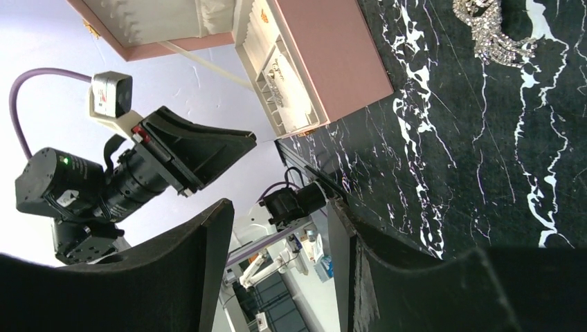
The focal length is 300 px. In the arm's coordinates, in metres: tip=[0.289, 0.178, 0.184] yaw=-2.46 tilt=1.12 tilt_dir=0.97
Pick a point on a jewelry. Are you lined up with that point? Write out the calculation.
Jewelry: pixel (498, 50)
Where the gripper would land, going straight down: (525, 82)
Gap right in the image ≈ -0.026 m
Gap up in the image ≈ 0.004 m
Image right, in the arm's axes = (cos(yaw), sin(yaw)) = (cos(-2.46), sin(-2.46)) = (-0.777, -0.630)
Image up, in the arm's axes = (-sin(yaw), cos(yaw)) = (0.630, -0.777)
Move = gap right × image right + gap up × image up = -0.026 × (-0.777, -0.630) + 0.004 × (0.630, -0.777) = (0.023, 0.013) m
New position = tip + move = (0.289, 0.178) + (0.023, 0.013) = (0.312, 0.191) m
Length of the move = √(0.023² + 0.013²) = 0.026 m
Lined up (within 0.02 m)? 0.026 ≥ 0.02, so no
